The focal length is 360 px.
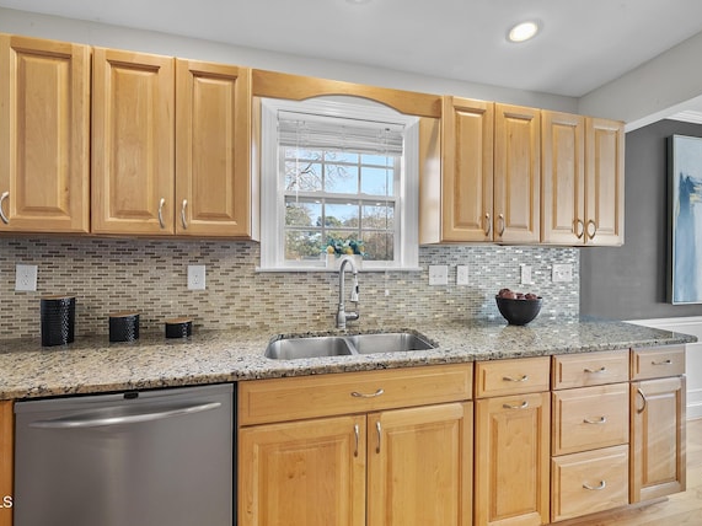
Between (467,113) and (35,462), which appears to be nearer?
(35,462)

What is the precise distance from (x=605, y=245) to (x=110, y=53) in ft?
9.42

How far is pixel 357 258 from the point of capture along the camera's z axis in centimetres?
213

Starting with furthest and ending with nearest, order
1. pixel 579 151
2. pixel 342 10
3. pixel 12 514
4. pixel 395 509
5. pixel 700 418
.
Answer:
pixel 700 418, pixel 579 151, pixel 342 10, pixel 395 509, pixel 12 514

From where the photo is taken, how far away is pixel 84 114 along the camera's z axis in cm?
156

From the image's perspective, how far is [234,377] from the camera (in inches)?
51.8

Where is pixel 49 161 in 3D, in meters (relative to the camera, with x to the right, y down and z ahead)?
(-1.24, -0.42, 1.53)

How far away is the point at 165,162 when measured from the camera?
163 centimetres

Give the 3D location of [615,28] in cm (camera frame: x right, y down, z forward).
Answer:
(140, -124, 184)

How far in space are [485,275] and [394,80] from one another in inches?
55.8

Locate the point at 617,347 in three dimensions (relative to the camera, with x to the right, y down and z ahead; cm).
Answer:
(134, 42, 173)

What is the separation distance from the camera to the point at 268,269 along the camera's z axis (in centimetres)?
208

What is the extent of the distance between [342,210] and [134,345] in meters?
1.33

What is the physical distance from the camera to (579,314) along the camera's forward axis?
8.56 ft

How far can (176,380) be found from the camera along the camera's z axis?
1264mm

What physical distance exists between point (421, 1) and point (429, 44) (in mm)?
340

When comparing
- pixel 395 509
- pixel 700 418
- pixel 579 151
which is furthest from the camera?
pixel 700 418

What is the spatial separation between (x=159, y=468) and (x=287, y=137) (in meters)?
1.75

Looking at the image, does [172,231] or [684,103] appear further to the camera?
[684,103]

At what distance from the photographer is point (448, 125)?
1.96 metres

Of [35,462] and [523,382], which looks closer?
[35,462]

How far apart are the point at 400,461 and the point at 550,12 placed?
7.32 feet

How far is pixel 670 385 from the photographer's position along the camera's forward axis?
71.9 inches
